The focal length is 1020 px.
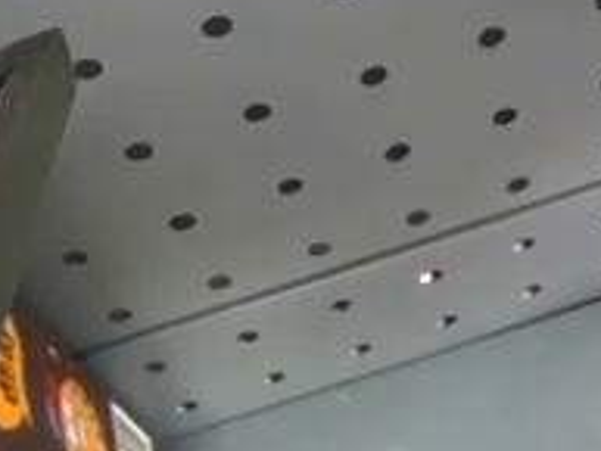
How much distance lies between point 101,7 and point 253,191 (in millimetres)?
62

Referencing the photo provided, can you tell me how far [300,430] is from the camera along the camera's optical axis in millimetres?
294

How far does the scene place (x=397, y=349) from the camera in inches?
11.39

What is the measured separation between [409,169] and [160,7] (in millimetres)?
75

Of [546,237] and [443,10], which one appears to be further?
[546,237]

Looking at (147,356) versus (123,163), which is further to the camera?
(147,356)

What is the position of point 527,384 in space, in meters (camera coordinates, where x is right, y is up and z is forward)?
(0.064, -0.044, 0.285)

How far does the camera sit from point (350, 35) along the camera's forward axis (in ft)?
0.641

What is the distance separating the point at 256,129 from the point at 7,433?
7.5cm

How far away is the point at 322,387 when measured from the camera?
296mm

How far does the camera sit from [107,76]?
0.191 meters

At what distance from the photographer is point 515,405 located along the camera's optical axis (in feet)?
0.926

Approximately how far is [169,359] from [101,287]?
0.036 metres

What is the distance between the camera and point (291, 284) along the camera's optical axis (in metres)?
0.256

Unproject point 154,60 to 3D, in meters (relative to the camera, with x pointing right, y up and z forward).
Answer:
(-0.026, 0.031, 0.190)

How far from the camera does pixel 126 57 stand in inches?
7.42

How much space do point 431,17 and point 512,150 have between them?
51mm

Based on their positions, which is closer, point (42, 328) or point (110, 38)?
point (110, 38)

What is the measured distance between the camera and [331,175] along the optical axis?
22.6 cm

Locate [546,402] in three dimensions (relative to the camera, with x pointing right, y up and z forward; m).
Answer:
(0.068, -0.049, 0.281)

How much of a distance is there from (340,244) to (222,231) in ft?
0.099
